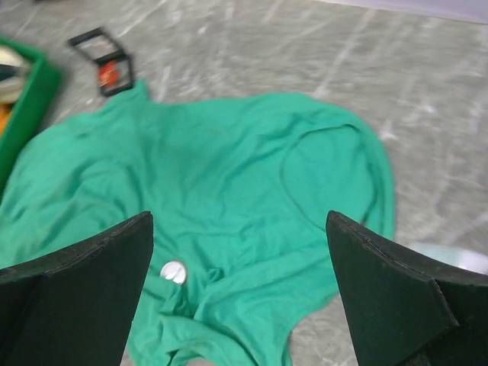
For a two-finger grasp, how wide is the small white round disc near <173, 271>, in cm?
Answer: Roughly 4.0 centimeters.
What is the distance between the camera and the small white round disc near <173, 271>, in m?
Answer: 0.476 meters.
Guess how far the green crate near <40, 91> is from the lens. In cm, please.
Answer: Its depth is about 55.1 centimeters.
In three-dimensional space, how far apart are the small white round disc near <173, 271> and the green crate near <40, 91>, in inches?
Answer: Just about 16.4 inches.
